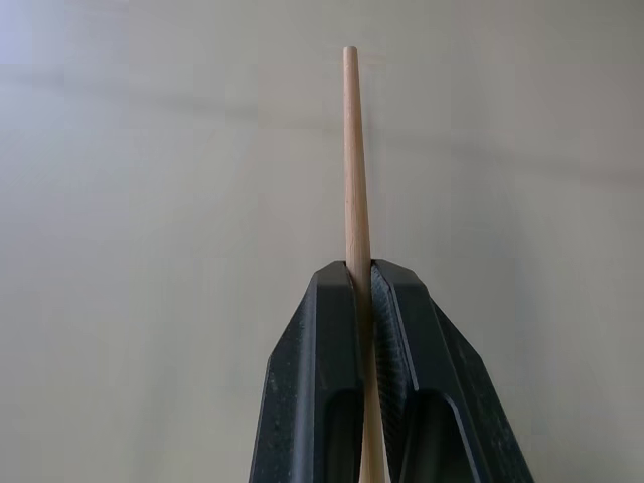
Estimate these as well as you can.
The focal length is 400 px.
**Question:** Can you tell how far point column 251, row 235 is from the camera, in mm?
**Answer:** Roughly 150mm.

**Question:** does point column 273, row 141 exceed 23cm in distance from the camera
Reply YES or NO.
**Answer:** NO

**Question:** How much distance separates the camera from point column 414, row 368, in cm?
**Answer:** Maybe 6.1cm.

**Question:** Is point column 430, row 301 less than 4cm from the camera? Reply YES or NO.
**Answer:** NO

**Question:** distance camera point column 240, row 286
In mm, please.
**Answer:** Around 141mm.

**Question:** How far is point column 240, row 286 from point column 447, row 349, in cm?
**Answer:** It's about 9.1cm.

